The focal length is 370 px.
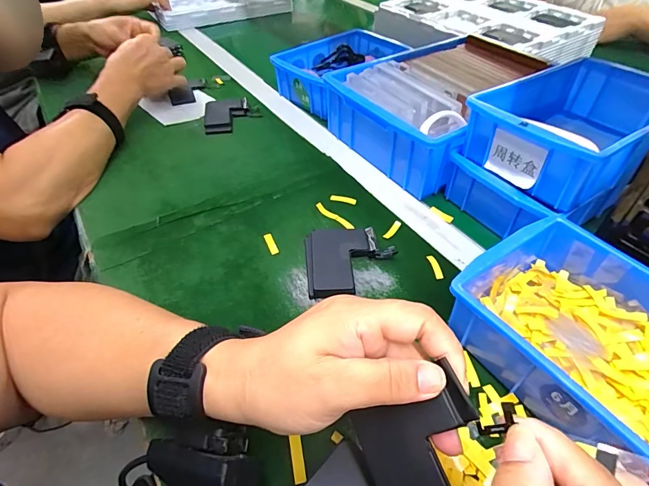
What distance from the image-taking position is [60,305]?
252 millimetres

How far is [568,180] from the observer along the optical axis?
0.308m

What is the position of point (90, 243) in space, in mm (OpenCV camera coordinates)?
(-244, 1, 389)

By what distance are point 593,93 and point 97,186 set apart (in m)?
0.597

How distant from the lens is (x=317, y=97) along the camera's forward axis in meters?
0.556

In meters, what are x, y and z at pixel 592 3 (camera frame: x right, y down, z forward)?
(0.607, -0.543, 0.846)

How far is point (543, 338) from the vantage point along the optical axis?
0.924 ft

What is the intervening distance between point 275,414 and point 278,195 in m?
0.307

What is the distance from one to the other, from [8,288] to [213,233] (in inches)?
6.84

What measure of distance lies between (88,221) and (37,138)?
4.32 inches

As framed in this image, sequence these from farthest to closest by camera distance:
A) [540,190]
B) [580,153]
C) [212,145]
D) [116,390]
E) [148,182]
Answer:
[212,145], [148,182], [540,190], [580,153], [116,390]

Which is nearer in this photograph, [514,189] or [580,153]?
[580,153]

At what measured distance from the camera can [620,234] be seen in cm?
29.5

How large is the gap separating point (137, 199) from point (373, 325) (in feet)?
1.227

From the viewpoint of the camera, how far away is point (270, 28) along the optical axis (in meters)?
0.995

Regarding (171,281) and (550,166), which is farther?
(171,281)

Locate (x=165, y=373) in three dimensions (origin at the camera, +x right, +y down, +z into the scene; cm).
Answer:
(-8.5, 6.9, 19.9)

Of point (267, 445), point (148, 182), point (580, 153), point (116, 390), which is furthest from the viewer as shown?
point (148, 182)

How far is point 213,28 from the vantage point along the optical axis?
919 millimetres

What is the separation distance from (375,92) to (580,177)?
0.825 feet

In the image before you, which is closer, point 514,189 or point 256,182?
point 514,189

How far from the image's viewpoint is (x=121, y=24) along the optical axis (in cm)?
60.4

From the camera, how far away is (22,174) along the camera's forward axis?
0.388m
